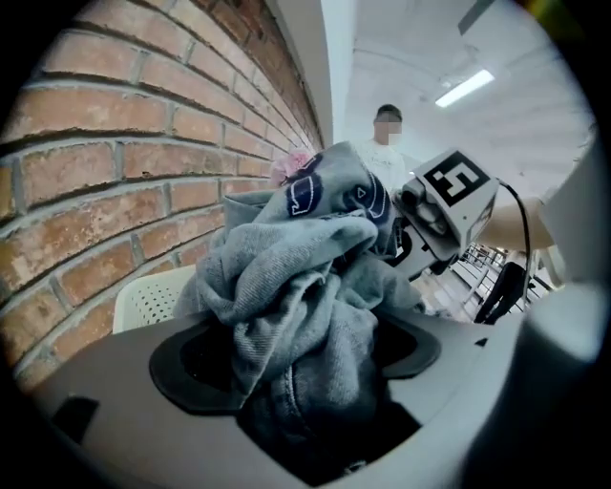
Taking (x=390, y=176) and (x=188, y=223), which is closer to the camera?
(x=188, y=223)

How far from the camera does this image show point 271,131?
38.8 cm

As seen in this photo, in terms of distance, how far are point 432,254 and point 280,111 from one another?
57.1cm

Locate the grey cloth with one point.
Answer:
(305,287)

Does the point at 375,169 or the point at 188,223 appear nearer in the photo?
the point at 188,223

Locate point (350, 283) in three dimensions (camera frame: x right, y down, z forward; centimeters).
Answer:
(3.7, 3.4, 10.8)

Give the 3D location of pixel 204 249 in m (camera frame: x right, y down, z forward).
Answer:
(-0.210, 0.019, 0.268)

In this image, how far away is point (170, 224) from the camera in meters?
0.176

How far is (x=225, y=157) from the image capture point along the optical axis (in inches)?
9.96

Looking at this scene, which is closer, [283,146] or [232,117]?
[232,117]

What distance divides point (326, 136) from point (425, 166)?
124.5 cm

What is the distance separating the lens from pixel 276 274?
0.259ft

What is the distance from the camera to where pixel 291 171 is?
0.969 feet

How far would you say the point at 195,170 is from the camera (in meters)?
0.193

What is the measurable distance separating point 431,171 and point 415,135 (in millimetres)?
3776

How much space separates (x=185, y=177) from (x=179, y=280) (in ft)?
0.526

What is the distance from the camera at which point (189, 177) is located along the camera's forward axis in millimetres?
187

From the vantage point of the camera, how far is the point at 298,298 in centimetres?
8.3
